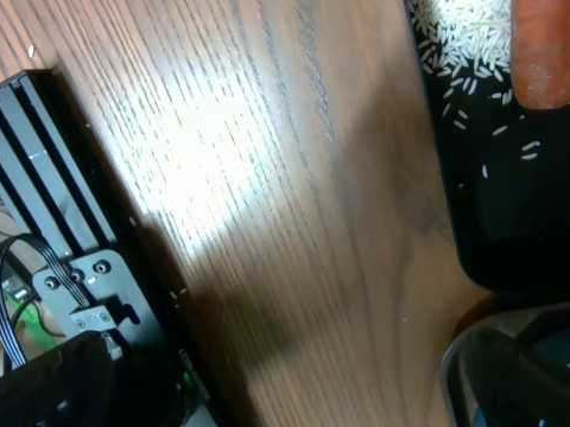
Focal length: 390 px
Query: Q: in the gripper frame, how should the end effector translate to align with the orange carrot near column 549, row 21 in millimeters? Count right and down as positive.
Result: +109, -74
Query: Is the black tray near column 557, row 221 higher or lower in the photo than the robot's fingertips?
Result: higher
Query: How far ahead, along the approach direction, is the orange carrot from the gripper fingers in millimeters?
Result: 104
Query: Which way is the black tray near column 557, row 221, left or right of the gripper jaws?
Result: right
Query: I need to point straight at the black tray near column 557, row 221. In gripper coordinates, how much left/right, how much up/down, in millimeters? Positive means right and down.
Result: +149, +22
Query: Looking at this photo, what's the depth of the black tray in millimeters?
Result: 207
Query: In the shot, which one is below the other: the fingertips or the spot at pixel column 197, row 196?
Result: the fingertips
